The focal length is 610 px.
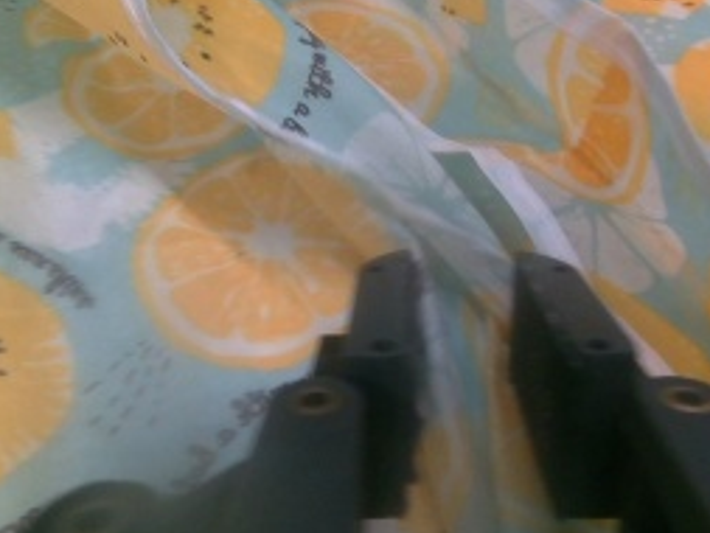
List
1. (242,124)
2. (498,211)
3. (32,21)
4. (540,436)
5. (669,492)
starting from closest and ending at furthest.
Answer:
(669,492), (540,436), (498,211), (242,124), (32,21)

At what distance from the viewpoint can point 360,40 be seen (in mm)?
147

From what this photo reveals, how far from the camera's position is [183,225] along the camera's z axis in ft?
0.349

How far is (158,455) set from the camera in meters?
0.089

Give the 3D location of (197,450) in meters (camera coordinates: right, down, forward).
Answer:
(-0.022, 0.026, 0.088)

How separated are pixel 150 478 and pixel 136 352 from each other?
1.9cm

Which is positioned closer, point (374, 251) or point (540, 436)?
point (540, 436)

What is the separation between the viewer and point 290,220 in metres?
0.107

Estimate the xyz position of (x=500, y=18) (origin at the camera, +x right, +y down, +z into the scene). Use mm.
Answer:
(35, -59, 142)

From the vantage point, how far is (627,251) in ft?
0.315

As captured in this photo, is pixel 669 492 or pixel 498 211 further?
pixel 498 211

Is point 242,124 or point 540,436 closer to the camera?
point 540,436

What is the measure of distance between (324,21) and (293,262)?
80mm

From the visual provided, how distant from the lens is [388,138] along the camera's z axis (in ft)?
0.375

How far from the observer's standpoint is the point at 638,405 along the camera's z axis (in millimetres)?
65

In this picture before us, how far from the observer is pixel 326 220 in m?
0.108

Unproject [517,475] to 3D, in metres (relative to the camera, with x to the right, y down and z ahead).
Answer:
(0.022, 0.028, 0.079)

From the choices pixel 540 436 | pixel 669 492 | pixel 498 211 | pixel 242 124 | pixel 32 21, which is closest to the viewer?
pixel 669 492

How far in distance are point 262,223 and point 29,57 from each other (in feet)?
0.247

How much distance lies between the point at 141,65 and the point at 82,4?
0.019 m

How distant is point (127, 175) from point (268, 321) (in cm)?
4.3

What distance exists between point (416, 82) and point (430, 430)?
0.082 metres

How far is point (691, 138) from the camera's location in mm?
111
